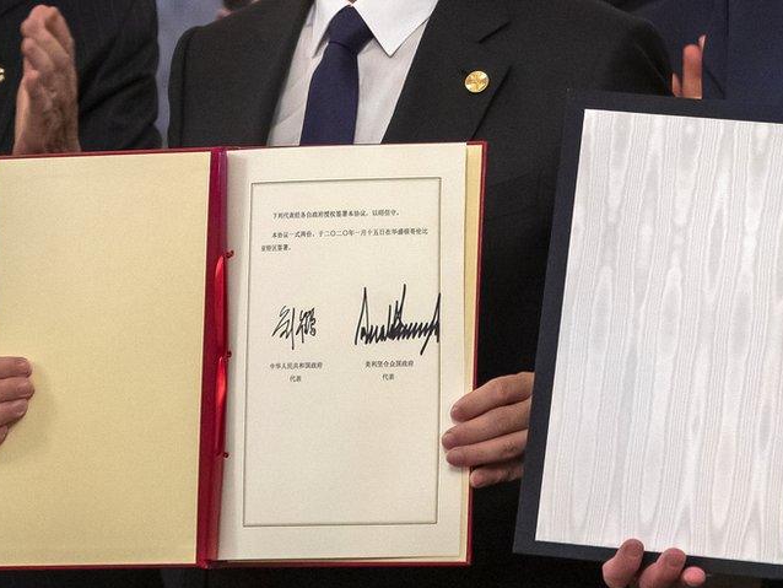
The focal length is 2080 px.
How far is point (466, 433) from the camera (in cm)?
183.5
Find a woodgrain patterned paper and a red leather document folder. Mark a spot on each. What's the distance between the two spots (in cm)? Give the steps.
Woodgrain patterned paper: at (682, 335), depth: about 177.4 cm
Red leather document folder: at (236, 357), depth: about 188.3 cm
Gap in the image plane: about 39.7 cm
Depth gap = 188.3 - 177.4 = 10.9 cm
Straight-line distance = sqrt(gap in the image plane^2 + depth gap^2) = sqrt(39.7^2 + 10.9^2) = 41.2 cm
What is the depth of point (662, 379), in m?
1.77
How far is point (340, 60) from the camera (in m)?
2.13
